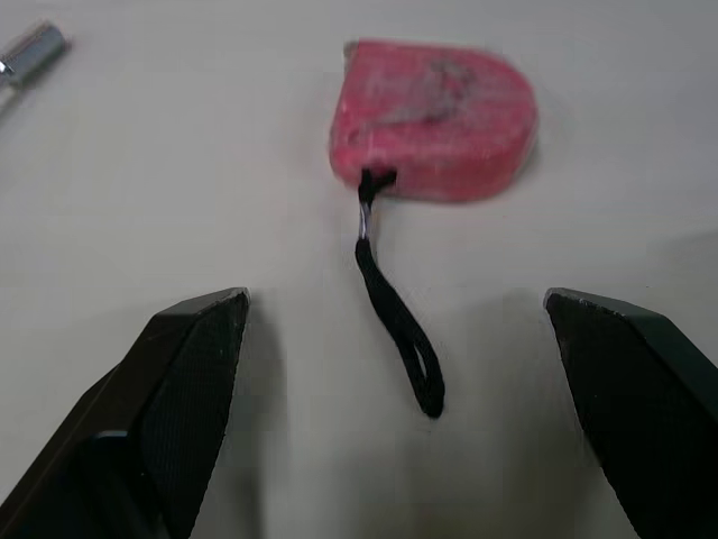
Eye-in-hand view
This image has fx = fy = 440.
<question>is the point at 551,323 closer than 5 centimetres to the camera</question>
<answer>No.</answer>
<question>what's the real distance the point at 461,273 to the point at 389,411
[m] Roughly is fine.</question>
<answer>I get 0.04 metres.</answer>
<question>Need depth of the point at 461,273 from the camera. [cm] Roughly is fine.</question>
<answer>It's about 11 centimetres away.</answer>
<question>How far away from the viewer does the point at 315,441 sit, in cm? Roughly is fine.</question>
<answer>Approximately 9 centimetres.</answer>
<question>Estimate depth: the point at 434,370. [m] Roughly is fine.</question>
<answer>0.09 metres from the camera.</answer>
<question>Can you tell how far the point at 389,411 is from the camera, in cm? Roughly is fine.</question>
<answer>The point at 389,411 sits about 9 centimetres away.</answer>
